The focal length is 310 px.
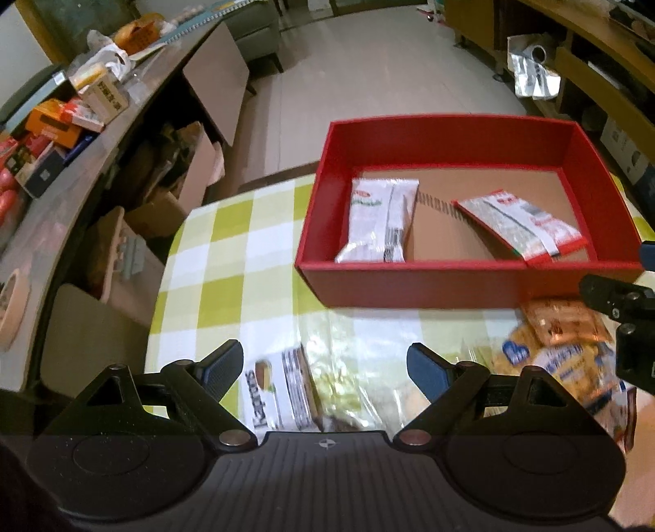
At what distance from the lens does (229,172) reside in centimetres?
85.1

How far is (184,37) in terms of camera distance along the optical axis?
0.760 metres

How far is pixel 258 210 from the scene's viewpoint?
353 mm

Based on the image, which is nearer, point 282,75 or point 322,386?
point 322,386

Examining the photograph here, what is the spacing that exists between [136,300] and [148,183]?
0.998ft

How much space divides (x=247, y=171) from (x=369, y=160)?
59.7 cm

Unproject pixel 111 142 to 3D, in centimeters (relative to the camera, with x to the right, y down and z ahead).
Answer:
(-31.9, -19.9, 33.7)

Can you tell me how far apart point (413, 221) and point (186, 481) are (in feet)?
0.925

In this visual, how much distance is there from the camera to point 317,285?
0.758 ft

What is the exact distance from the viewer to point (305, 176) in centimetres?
36.5

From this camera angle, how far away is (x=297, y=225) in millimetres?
324

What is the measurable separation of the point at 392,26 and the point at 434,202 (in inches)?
64.50

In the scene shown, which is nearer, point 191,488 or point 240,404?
point 191,488

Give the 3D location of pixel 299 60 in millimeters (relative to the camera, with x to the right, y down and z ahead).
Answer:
(-132, -1039, 1202)

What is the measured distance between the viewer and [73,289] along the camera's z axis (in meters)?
0.238

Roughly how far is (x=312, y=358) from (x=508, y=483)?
216 millimetres

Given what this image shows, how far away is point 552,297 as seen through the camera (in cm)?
19.1

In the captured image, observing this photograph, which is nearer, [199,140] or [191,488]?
[191,488]

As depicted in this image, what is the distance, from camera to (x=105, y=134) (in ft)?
1.229

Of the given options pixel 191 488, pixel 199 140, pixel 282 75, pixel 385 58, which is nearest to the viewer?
pixel 191 488

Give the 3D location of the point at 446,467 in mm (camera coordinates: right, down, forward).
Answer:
(24, 39, 50)

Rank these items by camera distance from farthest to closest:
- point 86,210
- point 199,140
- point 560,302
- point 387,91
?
point 387,91 → point 199,140 → point 86,210 → point 560,302

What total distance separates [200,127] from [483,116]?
0.597 meters
